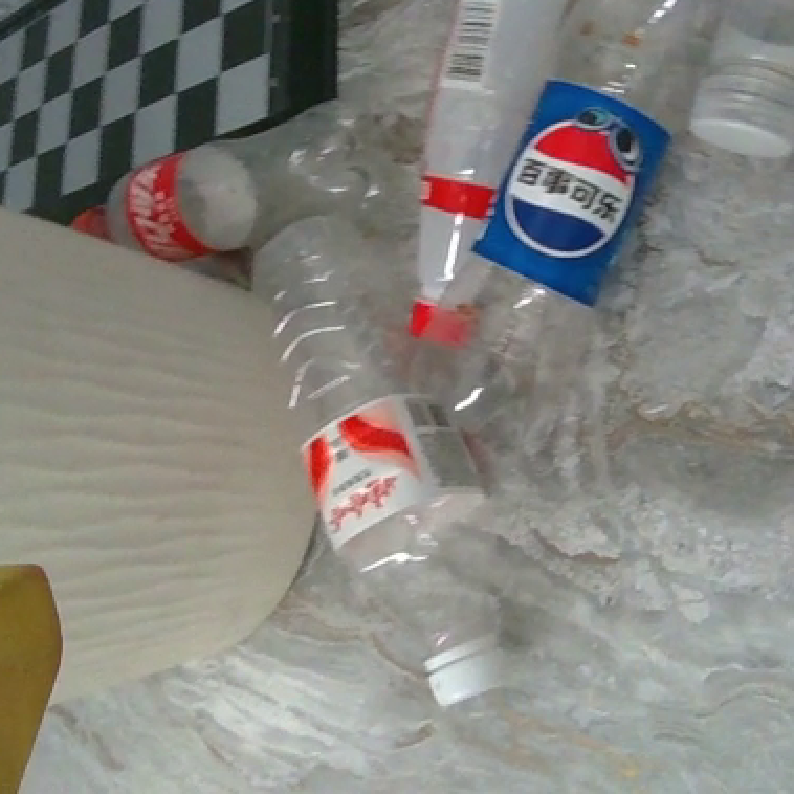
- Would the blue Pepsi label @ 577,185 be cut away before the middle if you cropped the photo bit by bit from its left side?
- No
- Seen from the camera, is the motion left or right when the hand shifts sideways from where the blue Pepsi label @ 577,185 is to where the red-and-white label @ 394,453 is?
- Left
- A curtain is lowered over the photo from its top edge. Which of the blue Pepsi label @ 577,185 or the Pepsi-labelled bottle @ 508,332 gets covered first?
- The blue Pepsi label
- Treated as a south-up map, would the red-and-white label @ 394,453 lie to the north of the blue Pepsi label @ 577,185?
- Yes
